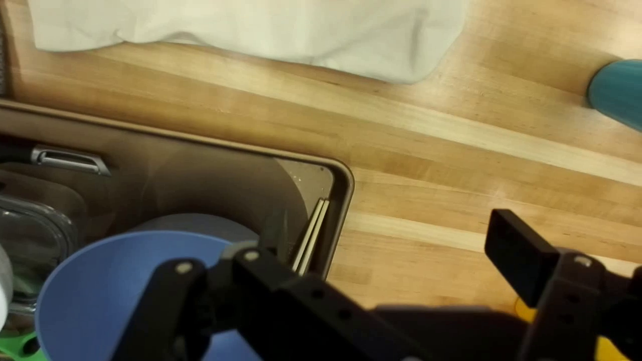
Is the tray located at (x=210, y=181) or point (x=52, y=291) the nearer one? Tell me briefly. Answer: The nearer to the camera, of the tray located at (x=210, y=181) and point (x=52, y=291), is point (x=52, y=291).
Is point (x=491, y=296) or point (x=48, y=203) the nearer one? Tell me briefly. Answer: The nearer to the camera, of point (x=491, y=296) and point (x=48, y=203), is point (x=48, y=203).
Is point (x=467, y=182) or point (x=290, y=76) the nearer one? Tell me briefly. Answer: The nearer to the camera, of point (x=467, y=182) and point (x=290, y=76), is point (x=290, y=76).
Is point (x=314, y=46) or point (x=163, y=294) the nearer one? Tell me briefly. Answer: The nearer to the camera, of point (x=314, y=46) and point (x=163, y=294), is point (x=163, y=294).
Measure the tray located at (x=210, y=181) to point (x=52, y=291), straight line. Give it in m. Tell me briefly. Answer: Between the tray located at (x=210, y=181) and point (x=52, y=291), the distance is 0.163 m.
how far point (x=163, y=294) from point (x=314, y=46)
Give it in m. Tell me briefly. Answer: Point (x=163, y=294) and point (x=314, y=46) are 0.272 m apart.
